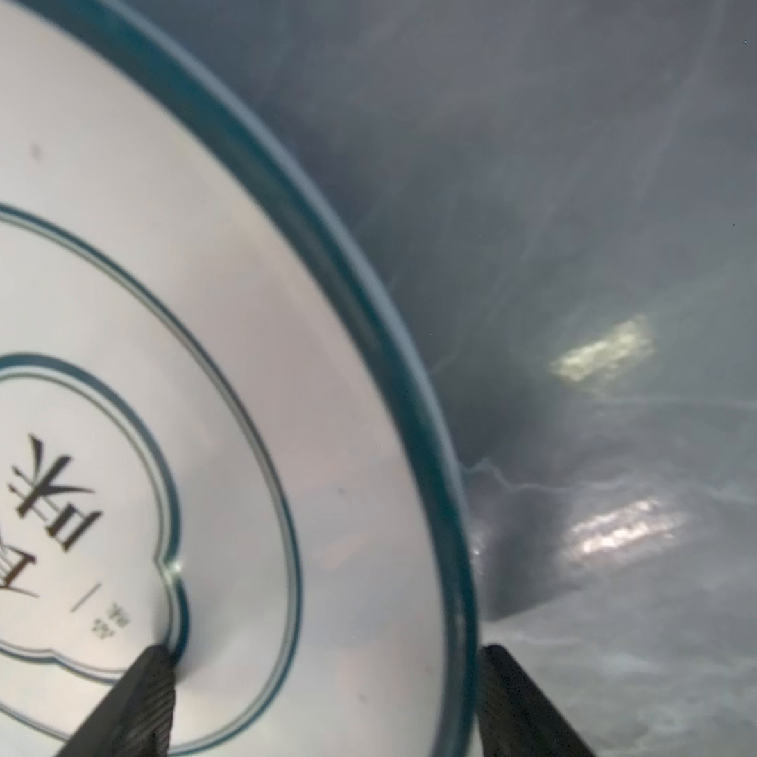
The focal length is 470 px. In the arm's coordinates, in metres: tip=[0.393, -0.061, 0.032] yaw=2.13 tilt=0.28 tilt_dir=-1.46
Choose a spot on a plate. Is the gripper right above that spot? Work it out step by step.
Plate: at (63, 423)
Going straight down, the gripper lands at: (327, 669)
Gap right in the image: about -0.048 m
Gap up in the image: about 0.048 m
Image right, in the arm's axes = (cos(yaw), sin(yaw)) = (cos(2.13), sin(2.13)) = (-0.531, 0.848)
Image up, in the arm's axes = (-sin(yaw), cos(yaw)) = (-0.848, -0.531)
Move = gap right * image right + gap up * image up = -0.048 * (-0.531, 0.848) + 0.048 * (-0.848, -0.531) = (-0.015, -0.066) m
Target = tip + move = (0.393, -0.061) + (-0.015, -0.066) = (0.378, -0.127) m
Distance to move = sqrt((-0.015)^2 + (-0.066)^2) = 0.068 m
Lined up (within 0.02 m)? 0.068 >= 0.02, so no
